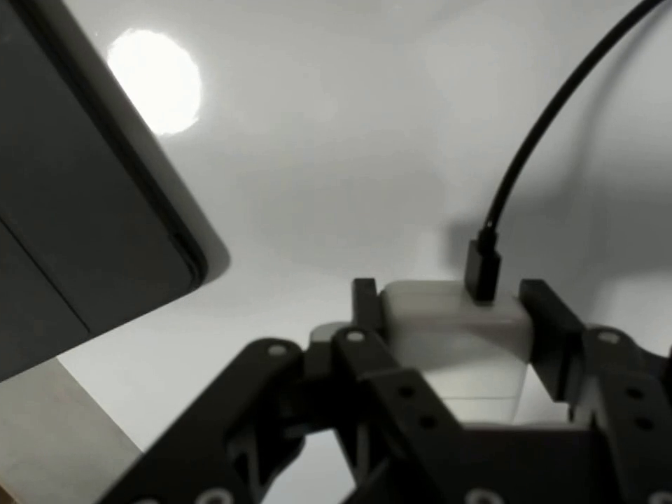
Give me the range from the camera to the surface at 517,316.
146 millimeters
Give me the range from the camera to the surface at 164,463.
86 millimeters
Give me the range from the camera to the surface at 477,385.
150 millimeters
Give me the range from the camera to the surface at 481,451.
78 millimeters
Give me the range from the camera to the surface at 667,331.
200 millimeters
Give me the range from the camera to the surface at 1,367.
268 millimeters
